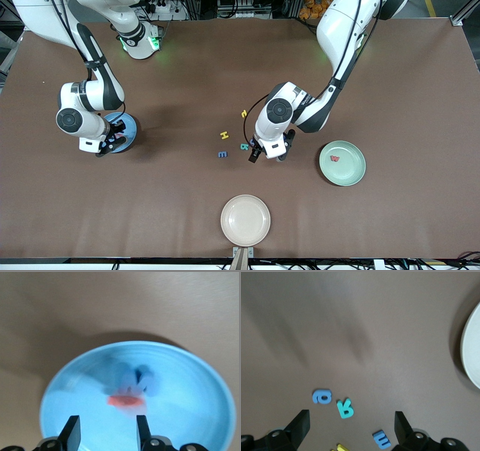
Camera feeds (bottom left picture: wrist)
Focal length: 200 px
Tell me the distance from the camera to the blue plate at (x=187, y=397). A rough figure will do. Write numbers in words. twenty-one centimetres
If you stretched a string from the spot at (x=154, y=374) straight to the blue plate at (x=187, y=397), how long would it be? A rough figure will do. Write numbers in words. five centimetres
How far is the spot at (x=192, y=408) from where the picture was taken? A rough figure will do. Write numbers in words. twenty-two centimetres
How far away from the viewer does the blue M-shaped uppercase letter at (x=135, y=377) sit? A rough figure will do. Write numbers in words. twenty centimetres
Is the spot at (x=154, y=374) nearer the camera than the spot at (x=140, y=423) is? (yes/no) no
